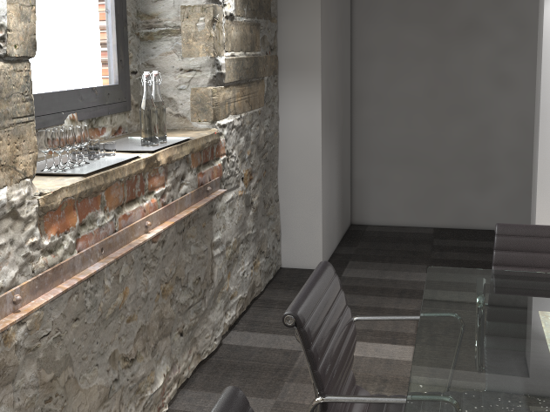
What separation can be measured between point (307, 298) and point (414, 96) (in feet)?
14.6

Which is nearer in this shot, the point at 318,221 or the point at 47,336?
the point at 47,336

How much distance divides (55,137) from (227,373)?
1.57 metres

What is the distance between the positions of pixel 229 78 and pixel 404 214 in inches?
112

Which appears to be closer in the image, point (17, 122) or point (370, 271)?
point (17, 122)

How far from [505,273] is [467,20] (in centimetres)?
379

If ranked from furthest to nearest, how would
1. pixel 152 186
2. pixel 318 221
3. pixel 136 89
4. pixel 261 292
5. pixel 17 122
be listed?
1. pixel 318 221
2. pixel 261 292
3. pixel 136 89
4. pixel 152 186
5. pixel 17 122

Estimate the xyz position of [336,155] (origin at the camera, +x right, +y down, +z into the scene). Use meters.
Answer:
(0.44, -0.36, 5.59)

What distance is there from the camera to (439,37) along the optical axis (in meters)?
6.01

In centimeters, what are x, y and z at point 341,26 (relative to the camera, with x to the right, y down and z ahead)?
(48, -131, 566)

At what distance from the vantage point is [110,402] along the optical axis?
2.64 metres

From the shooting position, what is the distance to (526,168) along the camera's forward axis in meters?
6.06

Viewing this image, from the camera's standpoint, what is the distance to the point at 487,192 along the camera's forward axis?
20.2 ft

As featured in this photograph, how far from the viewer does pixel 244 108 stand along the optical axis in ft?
13.9

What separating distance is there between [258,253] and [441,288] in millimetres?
2255

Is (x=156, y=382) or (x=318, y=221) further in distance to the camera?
(x=318, y=221)

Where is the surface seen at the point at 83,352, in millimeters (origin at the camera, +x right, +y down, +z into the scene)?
(-613, 469, 2451)

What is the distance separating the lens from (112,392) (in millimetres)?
2654

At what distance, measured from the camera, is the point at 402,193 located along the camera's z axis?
6.32 m

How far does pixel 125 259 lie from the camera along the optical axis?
2727mm

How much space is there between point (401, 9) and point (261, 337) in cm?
319

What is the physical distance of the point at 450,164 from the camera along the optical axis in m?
6.19

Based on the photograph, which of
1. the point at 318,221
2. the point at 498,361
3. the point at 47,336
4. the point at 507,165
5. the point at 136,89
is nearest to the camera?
the point at 498,361
